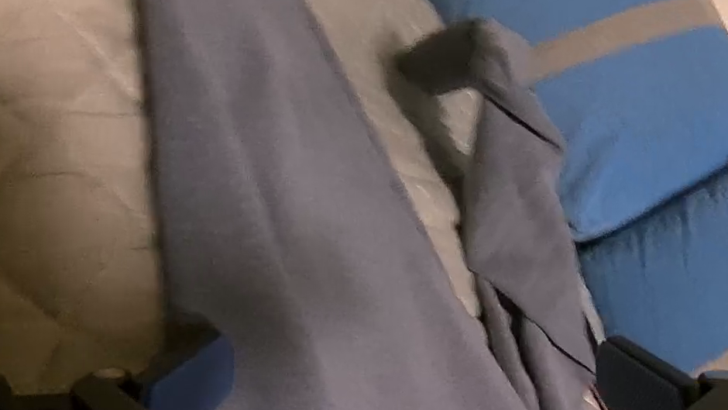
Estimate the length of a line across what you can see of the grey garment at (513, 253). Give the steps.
True span ~ 7.3 cm
Opposite edges: (469, 268), (569, 235)
Span in pixels = sqrt((569 - 469)**2 + (268 - 235)**2) = 105 px
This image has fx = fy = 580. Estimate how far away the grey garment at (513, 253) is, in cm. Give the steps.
Distance = focal length * true span / span in pixels = 580 * 7.3 / 105 = 40.3 cm
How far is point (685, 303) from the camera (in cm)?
54.0
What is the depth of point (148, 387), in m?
0.088
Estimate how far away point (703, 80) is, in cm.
60.8
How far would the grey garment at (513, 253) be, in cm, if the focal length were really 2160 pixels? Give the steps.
Distance = focal length * true span / span in pixels = 2160 * 7.3 / 105 = 150.2 cm
